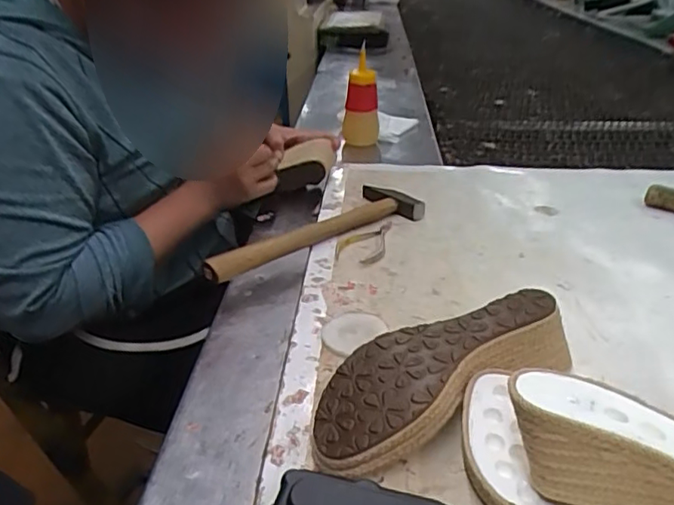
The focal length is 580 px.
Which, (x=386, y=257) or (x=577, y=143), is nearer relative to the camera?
(x=386, y=257)

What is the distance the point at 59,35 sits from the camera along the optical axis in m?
0.614

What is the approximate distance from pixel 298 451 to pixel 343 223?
0.324 metres

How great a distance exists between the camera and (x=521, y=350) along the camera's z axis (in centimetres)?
43.7

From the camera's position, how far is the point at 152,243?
0.722 meters

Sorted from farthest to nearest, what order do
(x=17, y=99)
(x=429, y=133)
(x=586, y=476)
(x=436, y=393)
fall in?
(x=429, y=133)
(x=17, y=99)
(x=436, y=393)
(x=586, y=476)

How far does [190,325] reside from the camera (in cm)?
73.3

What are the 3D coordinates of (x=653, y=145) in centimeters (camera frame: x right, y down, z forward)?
(60.0, -20.3, 109.9)

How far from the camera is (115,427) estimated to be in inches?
56.38

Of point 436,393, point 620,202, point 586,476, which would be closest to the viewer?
point 586,476

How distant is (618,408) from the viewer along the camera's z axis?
0.319 metres

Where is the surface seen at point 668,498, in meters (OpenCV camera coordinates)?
(0.169, 0.126, 0.296)

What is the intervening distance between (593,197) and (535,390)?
52.9cm

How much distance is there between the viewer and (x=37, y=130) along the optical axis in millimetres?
583

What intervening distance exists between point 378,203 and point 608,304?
29.2 centimetres

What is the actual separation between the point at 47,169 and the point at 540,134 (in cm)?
88.9

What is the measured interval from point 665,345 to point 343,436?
30.4 centimetres

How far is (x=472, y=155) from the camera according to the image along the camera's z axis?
1.002 m

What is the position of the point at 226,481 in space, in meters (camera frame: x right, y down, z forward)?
(-0.077, 0.159, 0.401)

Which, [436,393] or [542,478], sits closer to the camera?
[542,478]

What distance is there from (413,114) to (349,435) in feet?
2.917

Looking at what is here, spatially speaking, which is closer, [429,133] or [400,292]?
[400,292]

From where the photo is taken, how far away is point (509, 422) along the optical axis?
38.7 cm
